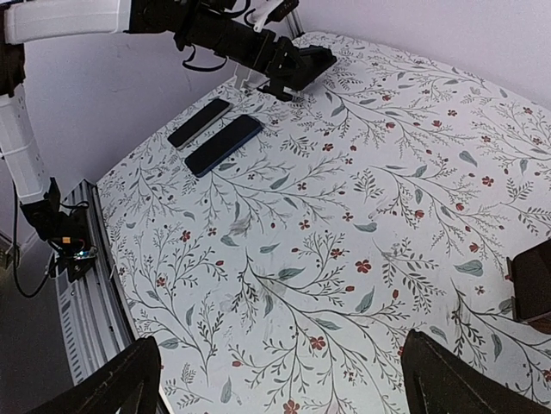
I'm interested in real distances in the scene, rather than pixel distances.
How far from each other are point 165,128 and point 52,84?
0.30m

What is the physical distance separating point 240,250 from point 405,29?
547mm

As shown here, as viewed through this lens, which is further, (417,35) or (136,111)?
(136,111)

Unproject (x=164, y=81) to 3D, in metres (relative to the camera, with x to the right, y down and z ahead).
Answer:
(-0.281, -0.311, 0.658)

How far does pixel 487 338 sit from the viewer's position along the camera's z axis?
214 millimetres

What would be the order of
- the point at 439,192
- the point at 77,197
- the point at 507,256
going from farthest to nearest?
the point at 77,197 > the point at 439,192 > the point at 507,256

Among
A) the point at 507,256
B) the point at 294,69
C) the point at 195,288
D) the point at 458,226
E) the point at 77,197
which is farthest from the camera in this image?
the point at 77,197

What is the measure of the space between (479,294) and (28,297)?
2.612 feet

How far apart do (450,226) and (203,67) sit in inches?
26.67

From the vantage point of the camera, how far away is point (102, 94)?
578mm

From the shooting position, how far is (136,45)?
1.853 feet

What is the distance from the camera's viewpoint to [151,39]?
1.888ft

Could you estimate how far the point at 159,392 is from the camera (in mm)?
285

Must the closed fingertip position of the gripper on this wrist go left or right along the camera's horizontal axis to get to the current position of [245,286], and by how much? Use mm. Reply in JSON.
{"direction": "left", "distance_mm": 38}

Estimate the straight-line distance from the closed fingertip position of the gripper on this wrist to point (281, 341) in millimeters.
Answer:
213

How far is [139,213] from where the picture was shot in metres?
0.49

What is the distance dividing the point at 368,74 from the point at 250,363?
20.63 inches

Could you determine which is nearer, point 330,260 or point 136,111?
point 330,260

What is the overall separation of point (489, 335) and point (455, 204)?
15.9 centimetres

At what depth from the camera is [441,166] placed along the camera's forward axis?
0.35 metres

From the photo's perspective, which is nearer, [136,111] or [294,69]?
[294,69]

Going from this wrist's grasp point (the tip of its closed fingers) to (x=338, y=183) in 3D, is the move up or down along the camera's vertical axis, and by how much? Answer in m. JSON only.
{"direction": "up", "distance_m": 0.082}

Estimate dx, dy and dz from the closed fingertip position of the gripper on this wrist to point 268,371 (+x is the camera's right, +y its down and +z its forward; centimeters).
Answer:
(-1.0, 11.9, 17.8)

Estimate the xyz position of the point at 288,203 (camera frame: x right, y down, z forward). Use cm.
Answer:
(1.6, -0.2, 39.2)

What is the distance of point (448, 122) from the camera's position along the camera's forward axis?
0.38 meters

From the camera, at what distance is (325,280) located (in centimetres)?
31.2

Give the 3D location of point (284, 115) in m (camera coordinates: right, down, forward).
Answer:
(0.014, -0.163, 0.515)
